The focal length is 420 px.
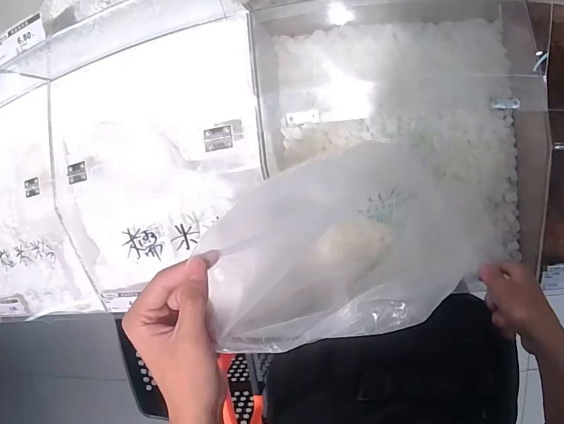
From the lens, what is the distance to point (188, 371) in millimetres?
281

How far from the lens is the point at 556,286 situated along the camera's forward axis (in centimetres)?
48.3

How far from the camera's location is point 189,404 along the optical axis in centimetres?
28.7

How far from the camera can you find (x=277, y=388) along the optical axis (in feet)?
1.534

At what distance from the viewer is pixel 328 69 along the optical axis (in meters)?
0.571

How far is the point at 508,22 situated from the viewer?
496 mm

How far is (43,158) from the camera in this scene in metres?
0.609

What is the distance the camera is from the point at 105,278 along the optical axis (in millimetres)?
652
